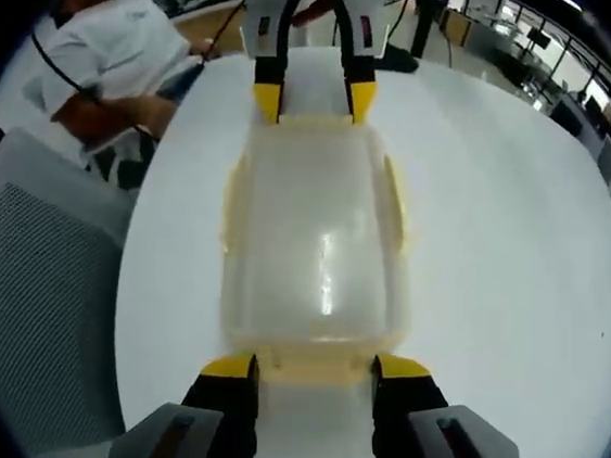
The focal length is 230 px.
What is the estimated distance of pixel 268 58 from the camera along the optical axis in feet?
0.450

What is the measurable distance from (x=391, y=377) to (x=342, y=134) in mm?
185

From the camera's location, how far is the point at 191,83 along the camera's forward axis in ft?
1.422

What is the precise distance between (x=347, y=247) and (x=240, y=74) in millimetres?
277

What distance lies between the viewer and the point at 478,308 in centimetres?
12.6

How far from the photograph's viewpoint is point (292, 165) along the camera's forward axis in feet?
0.546

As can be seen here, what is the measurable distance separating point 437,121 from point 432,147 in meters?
0.054

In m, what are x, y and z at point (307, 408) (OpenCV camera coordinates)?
(0.000, 0.107, 0.107)

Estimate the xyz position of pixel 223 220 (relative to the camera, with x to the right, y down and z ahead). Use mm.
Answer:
(-58, -6, 155)

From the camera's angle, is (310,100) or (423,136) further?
(310,100)

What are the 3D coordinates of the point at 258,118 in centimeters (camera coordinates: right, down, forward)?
(-4.6, -10.9, 20.5)

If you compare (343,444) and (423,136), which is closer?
(343,444)

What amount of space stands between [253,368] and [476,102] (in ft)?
1.367

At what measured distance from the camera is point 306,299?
12.8 centimetres

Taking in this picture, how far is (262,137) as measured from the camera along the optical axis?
0.630ft

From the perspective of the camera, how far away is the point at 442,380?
10.8 centimetres

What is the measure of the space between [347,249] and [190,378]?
0.136 metres

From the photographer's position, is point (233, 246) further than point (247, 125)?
No

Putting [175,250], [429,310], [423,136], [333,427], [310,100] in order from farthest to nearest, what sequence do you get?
[310,100] > [423,136] > [175,250] > [429,310] > [333,427]

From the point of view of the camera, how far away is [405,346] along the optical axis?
11.9 centimetres

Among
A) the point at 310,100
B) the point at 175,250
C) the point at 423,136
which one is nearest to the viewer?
the point at 175,250

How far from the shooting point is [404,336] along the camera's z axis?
0.122 meters

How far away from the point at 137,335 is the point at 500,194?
1.132ft
